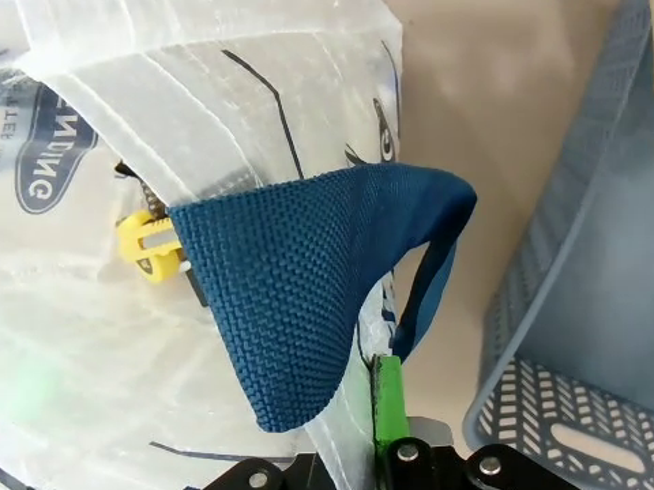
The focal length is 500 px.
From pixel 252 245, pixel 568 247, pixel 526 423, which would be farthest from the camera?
pixel 526 423

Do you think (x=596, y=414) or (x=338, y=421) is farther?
(x=596, y=414)

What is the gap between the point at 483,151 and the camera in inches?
14.31

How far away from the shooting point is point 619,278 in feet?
1.159

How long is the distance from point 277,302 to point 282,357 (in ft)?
0.035

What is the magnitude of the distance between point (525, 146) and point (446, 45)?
0.316ft

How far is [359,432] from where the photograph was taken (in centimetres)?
10.5

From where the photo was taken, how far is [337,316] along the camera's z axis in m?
0.099

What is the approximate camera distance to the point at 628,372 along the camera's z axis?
1.236ft

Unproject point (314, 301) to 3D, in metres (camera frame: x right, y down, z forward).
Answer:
(-0.002, 0.011, 0.094)

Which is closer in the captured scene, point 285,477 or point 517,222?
point 285,477

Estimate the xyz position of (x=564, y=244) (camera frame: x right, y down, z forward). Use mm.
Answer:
(117, -2, 227)

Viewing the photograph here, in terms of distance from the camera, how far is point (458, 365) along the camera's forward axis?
1.341ft

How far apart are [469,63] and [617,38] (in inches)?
4.53

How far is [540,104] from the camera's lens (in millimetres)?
340

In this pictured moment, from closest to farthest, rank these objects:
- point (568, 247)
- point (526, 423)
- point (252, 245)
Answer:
point (252, 245)
point (568, 247)
point (526, 423)

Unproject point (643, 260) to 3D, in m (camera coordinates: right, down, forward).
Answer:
(0.253, 0.008, 0.343)

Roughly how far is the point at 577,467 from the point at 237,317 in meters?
0.304

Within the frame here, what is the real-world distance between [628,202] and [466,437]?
0.727ft

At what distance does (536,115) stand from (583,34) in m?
0.075

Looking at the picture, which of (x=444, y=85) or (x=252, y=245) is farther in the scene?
(x=444, y=85)

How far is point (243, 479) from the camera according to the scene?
9.1 centimetres

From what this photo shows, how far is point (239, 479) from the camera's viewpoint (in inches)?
3.56
